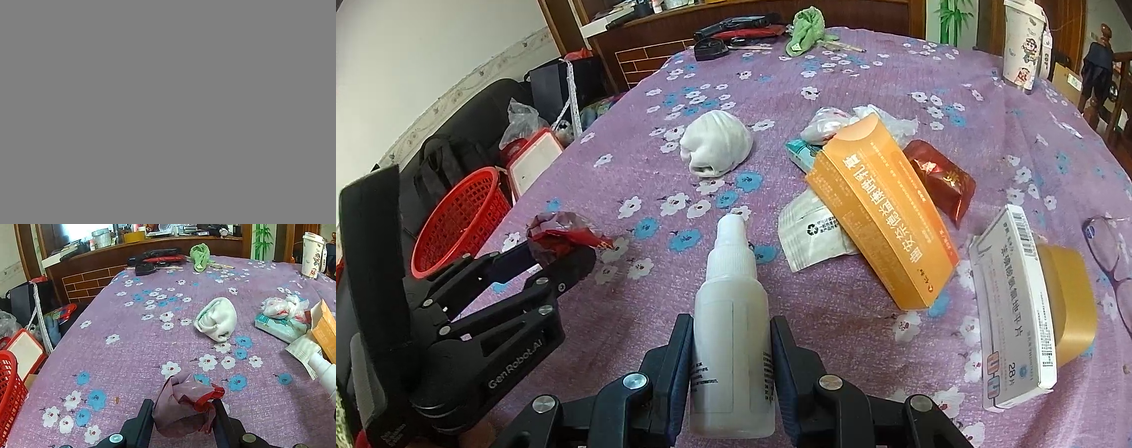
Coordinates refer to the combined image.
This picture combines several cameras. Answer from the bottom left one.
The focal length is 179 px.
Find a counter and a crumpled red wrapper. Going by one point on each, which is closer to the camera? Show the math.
Counter: at (131, 339), depth ≈ 25.2 cm
Crumpled red wrapper: at (184, 409), depth ≈ 8.9 cm
Compare the depths: 8.9 < 25.2
Answer: crumpled red wrapper
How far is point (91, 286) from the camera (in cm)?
89.3
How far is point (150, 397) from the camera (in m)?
0.18
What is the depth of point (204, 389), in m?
0.10
